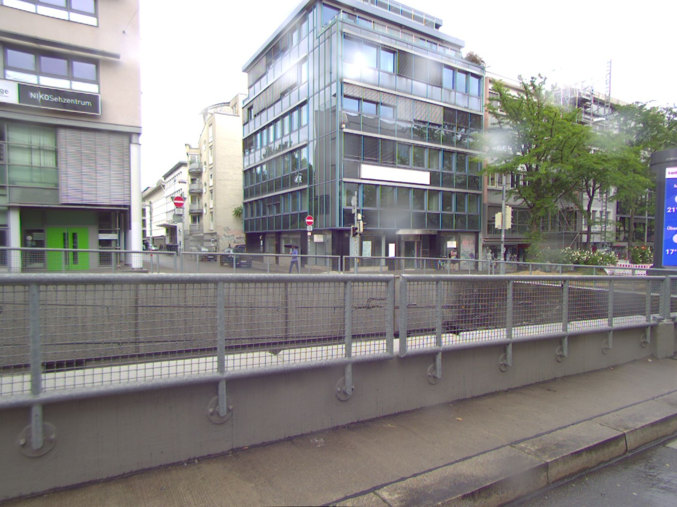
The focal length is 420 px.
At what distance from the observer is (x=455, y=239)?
34.6 metres

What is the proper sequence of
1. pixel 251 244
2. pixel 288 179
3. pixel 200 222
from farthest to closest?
pixel 200 222, pixel 251 244, pixel 288 179

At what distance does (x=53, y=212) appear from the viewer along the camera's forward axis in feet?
65.0

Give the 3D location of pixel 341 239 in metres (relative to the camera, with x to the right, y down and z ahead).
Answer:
(0.19, -0.91, 27.95)

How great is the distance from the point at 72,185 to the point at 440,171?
82.1ft

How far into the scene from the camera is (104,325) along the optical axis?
9212 millimetres

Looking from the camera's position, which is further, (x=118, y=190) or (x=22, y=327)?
(x=118, y=190)

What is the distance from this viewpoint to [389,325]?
13947mm

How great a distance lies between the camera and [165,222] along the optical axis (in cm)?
7773

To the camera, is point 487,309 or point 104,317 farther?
point 104,317

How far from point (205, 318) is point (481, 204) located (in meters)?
30.3

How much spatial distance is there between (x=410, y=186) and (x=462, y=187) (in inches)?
219

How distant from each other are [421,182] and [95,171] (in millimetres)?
21471

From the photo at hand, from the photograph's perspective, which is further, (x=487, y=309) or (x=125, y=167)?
(x=125, y=167)

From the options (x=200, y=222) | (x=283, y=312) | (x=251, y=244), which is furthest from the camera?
(x=200, y=222)

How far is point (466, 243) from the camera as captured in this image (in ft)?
116

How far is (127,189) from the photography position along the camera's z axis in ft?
66.4

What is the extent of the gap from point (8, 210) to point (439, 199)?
27.1m

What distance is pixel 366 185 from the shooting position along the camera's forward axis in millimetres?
31504

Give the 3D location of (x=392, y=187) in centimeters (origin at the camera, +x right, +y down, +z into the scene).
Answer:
(380, -452, 3007)

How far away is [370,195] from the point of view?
105 ft

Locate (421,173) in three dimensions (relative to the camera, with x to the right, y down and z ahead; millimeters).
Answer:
(6143, -5723, 31376)

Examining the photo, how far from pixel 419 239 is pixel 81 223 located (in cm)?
2280
